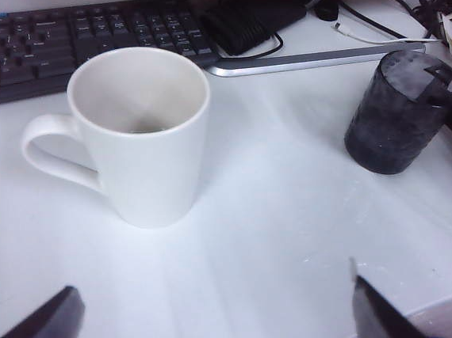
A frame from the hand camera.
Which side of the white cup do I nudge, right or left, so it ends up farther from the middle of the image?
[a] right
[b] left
[a] right
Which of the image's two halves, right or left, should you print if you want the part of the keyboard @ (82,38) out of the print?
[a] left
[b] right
[b] right
